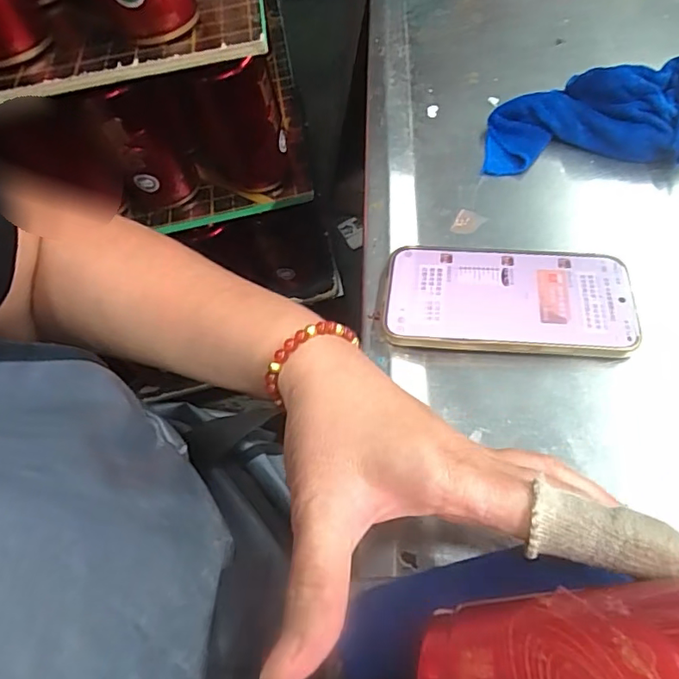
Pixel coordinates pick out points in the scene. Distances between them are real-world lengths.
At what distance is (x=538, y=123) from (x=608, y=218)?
98 millimetres

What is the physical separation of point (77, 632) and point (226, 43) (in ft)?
1.471

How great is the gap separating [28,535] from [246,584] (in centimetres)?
16.6

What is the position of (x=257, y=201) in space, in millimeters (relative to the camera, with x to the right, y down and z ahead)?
(-101, -175, 651)

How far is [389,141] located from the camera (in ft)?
1.404

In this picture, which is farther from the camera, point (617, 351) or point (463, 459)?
point (617, 351)

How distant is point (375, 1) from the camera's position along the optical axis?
1.792 ft

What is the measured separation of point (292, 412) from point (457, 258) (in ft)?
0.583

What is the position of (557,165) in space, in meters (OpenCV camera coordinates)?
(0.178, -0.142, 0.392)

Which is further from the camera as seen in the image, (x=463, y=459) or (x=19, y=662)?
(x=463, y=459)

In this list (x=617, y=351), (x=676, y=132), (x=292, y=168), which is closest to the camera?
(x=617, y=351)

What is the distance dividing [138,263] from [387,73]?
12.38 inches

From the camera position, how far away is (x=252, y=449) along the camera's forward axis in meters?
0.372

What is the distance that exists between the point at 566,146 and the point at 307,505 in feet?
1.157

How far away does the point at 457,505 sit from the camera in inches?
7.70

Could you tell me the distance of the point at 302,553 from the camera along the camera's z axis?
0.195 m

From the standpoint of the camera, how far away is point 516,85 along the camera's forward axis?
450 mm

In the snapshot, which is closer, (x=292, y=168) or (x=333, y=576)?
(x=333, y=576)

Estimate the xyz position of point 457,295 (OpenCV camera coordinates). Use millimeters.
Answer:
(78, -29, 332)

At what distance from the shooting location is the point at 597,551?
0.179m

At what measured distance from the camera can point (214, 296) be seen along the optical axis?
28.0 centimetres

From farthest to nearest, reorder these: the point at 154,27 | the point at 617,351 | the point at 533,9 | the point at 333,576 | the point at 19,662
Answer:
the point at 533,9 → the point at 154,27 → the point at 617,351 → the point at 333,576 → the point at 19,662

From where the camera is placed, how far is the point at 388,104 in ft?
1.488
